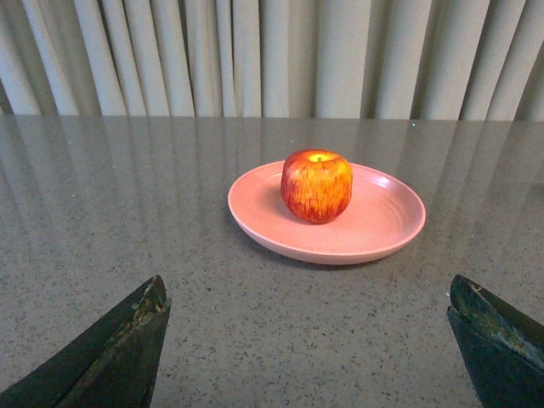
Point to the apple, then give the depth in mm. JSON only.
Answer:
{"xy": [316, 186], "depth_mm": 305}

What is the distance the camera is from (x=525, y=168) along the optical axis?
1.626 feet

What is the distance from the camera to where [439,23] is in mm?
639

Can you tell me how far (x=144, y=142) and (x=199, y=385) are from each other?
0.470m

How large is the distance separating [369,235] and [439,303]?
9.1 cm

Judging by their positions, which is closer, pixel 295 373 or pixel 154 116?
pixel 295 373

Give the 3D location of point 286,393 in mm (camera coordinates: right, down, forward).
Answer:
(8, 105, 192)

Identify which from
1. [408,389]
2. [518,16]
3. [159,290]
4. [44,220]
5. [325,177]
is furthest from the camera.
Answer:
[518,16]

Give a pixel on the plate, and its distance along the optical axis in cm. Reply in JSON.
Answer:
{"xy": [382, 223], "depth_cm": 33.9}

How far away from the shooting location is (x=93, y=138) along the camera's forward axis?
23.27 inches

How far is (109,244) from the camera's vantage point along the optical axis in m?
0.315

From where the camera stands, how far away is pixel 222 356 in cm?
21.2

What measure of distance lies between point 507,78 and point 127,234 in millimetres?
762

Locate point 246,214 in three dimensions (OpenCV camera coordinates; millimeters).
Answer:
(-25, 5, 330)

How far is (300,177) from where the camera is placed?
1.011 ft

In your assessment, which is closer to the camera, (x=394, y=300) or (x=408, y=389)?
(x=408, y=389)

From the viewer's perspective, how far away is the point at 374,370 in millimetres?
204

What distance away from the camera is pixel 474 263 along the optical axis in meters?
0.296

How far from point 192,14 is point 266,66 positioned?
161 millimetres
